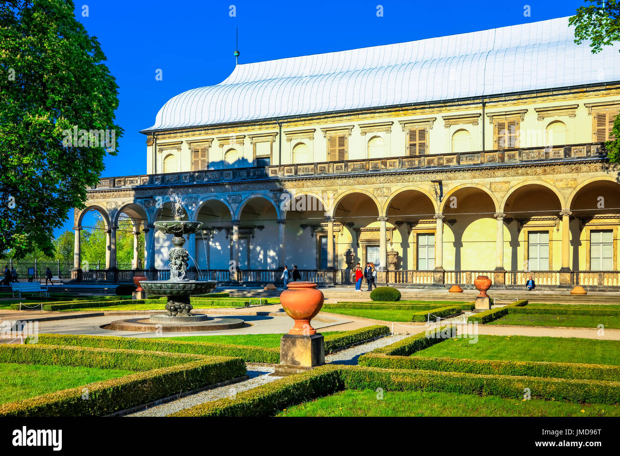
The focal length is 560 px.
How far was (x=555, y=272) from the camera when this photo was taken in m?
31.9

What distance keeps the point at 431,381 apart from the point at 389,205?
2972 cm

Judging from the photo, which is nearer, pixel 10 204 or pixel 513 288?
pixel 10 204

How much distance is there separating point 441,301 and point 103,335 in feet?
55.6

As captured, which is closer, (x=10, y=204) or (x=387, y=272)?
(x=10, y=204)

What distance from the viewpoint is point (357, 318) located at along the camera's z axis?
20.0 meters

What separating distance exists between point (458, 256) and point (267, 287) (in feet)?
42.8

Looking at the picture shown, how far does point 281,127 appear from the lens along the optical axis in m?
43.1

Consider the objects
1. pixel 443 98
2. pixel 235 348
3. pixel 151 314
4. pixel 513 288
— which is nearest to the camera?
pixel 235 348

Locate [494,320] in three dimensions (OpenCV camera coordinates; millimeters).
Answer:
(6334, 3175, 19455)

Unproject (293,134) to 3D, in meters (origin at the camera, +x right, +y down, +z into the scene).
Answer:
(-1.27, -7.08, 42.78)

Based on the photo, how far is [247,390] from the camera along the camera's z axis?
785cm

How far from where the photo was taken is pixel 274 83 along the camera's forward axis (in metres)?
46.4

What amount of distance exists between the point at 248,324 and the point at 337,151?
25.3 meters

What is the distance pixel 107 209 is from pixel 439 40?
29.2 metres

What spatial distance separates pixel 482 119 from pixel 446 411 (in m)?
33.2

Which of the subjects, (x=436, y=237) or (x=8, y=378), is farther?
(x=436, y=237)

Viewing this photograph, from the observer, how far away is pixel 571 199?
31.8 meters

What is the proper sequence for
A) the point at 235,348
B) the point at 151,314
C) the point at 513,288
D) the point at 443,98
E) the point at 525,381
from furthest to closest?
the point at 443,98 → the point at 513,288 → the point at 151,314 → the point at 235,348 → the point at 525,381

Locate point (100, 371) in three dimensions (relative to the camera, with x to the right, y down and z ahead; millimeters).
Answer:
(-3778, 2583, 10153)

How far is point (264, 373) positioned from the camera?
1041cm

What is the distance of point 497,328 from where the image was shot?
1740 centimetres

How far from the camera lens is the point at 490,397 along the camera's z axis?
8393 mm
